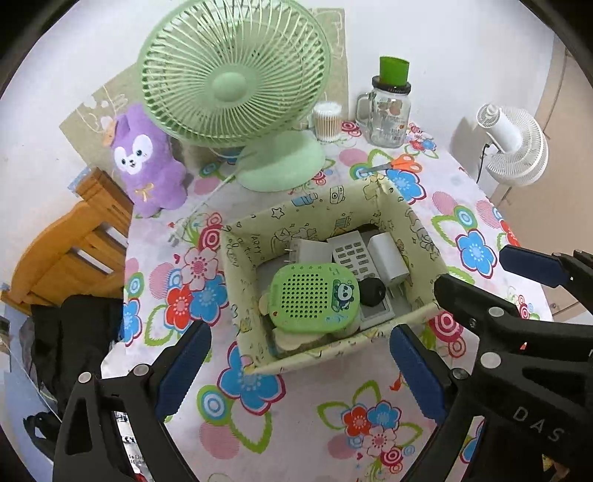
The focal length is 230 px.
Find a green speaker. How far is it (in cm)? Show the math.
Pixel: (314, 297)
Endpoints: (267, 300), (359, 299)
Span in the image = sqrt((359 - 267)^2 + (300 - 299)^2) = 92 px
Actual span: about 9.3 cm
Distance = focal length * actual span / span in the image = 230 * 9.3 / 92 = 23.2 cm
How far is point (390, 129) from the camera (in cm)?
35.3
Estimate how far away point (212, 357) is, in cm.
26.4
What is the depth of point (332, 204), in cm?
24.2
